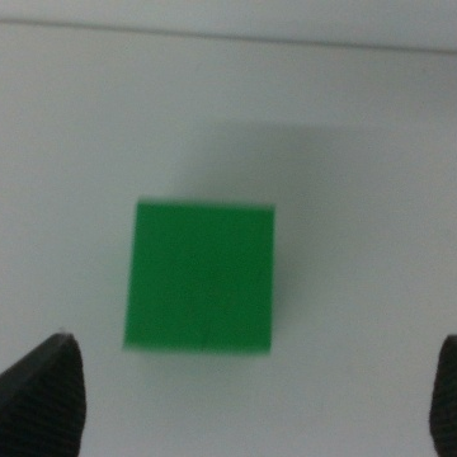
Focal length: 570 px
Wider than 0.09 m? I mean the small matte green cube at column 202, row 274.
No.
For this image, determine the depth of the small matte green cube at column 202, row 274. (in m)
0.203
